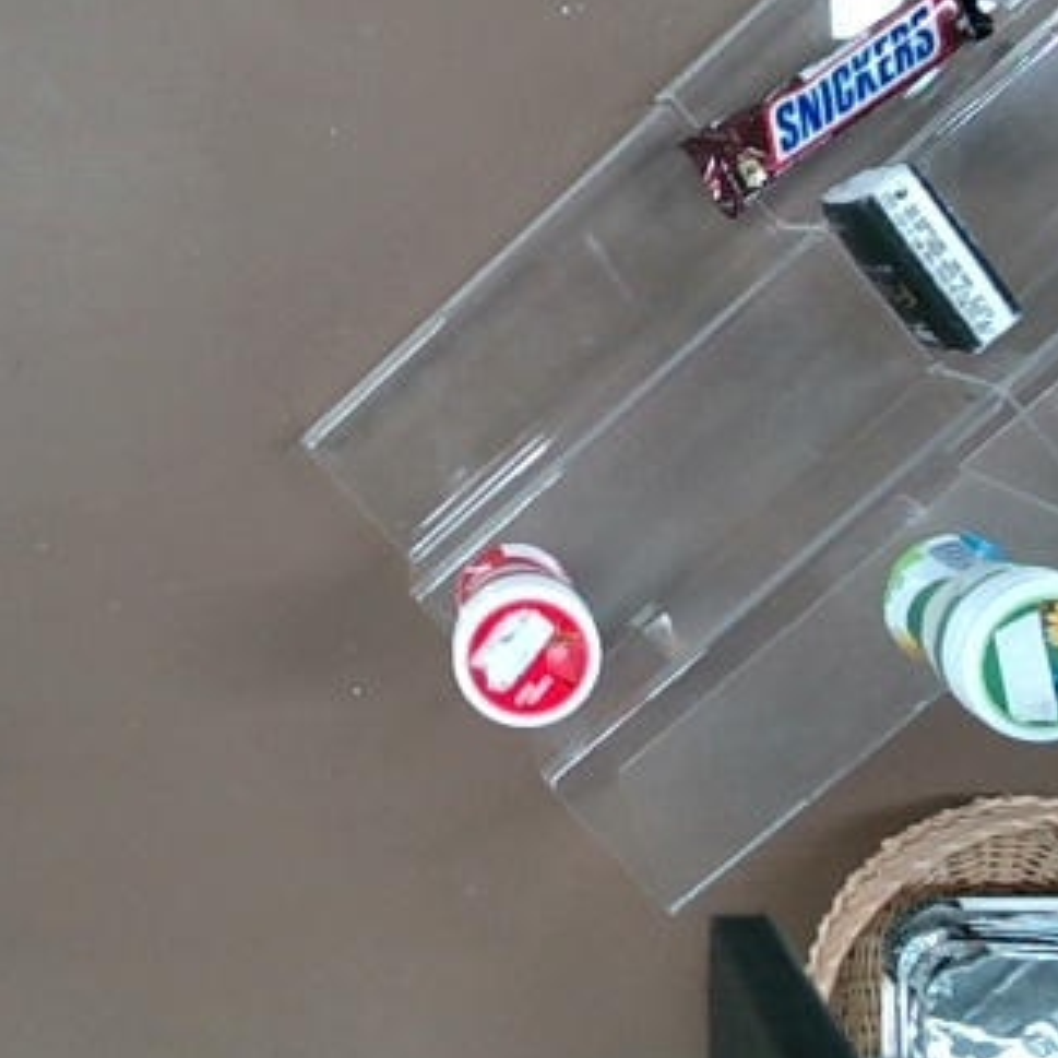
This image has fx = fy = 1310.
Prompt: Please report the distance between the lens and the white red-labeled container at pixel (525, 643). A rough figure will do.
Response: 445 millimeters

